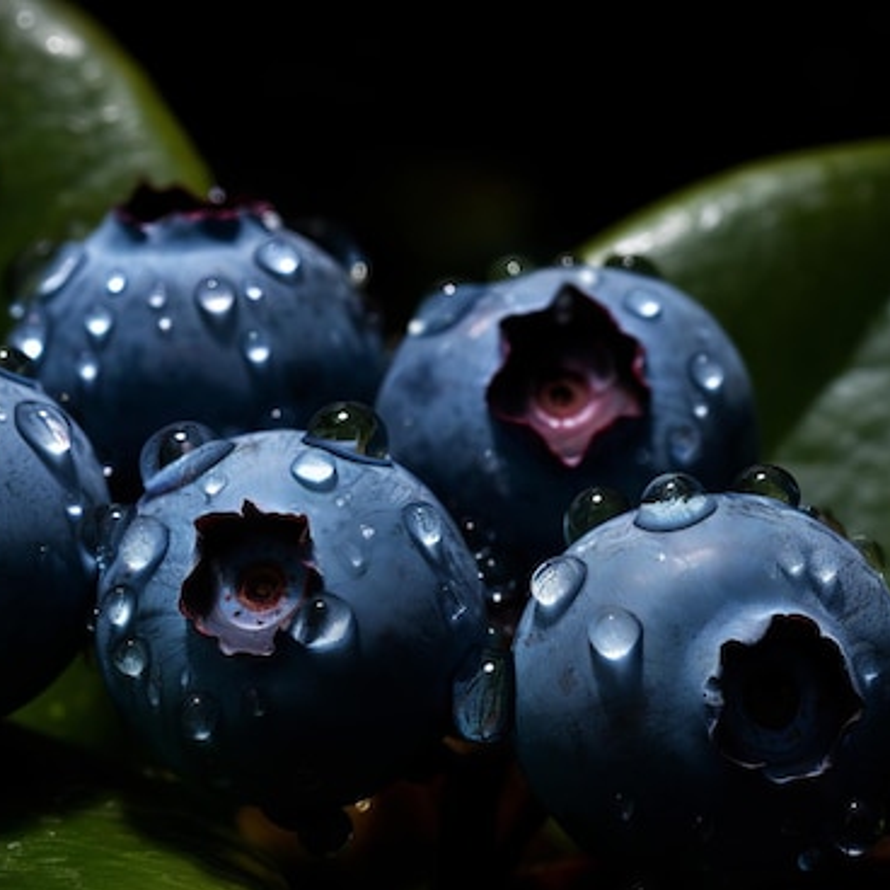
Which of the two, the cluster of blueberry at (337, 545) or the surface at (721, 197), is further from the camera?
the surface at (721, 197)
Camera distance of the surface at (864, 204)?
14.8 cm
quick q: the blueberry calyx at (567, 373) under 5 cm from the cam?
no
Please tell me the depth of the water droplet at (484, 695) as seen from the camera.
10.7 cm
